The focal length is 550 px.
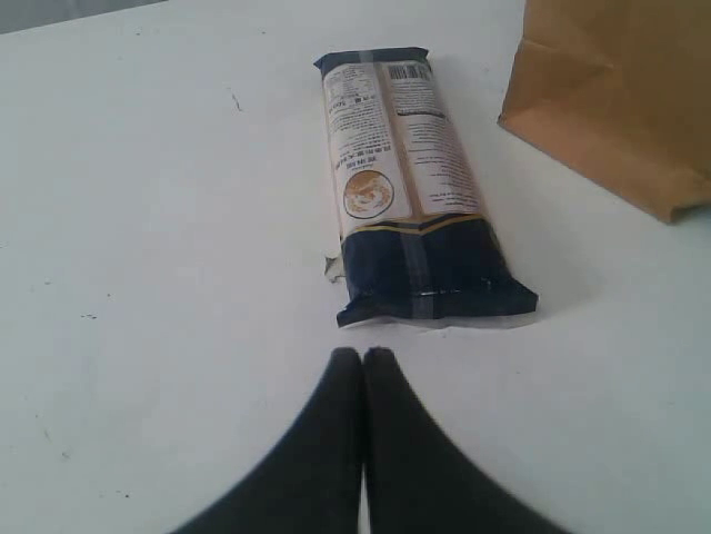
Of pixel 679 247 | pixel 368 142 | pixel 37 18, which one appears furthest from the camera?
pixel 37 18

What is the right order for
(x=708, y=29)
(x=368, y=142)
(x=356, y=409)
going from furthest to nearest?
(x=368, y=142) → (x=708, y=29) → (x=356, y=409)

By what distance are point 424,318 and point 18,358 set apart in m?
0.208

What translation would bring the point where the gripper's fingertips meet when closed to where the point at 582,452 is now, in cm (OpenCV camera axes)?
(9.2, 5.5, 10.8)

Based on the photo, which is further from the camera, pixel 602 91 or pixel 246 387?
pixel 602 91

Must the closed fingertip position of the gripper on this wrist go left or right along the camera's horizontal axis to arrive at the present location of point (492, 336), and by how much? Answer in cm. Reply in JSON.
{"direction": "right", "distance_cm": 6.7}

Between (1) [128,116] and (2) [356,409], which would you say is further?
(1) [128,116]

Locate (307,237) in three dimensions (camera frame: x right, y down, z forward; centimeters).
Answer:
(-2.9, -0.3, 33.1)

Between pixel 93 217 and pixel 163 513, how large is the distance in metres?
0.207

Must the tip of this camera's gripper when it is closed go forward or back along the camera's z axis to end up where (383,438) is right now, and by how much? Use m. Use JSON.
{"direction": "back", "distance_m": 0.039}

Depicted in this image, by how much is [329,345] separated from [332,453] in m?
0.199

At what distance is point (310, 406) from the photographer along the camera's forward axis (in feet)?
0.296

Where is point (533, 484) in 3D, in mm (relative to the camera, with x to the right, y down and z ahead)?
(71, 96, 220)

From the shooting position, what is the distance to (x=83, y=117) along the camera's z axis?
1.484 ft

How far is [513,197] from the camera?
34.6cm

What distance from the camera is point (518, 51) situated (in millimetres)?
357

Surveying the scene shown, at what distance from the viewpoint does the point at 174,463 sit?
9.31 inches

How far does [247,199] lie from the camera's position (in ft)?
1.186

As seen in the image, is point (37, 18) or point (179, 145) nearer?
point (179, 145)

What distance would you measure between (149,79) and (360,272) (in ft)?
1.076

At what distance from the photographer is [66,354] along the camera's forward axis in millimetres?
281

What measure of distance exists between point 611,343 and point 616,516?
0.082 m

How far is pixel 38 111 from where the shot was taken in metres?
0.465

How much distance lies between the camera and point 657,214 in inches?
12.55

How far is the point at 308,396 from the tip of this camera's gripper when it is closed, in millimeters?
142

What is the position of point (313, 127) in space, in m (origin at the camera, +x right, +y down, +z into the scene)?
(-0.032, -0.088, 0.420)
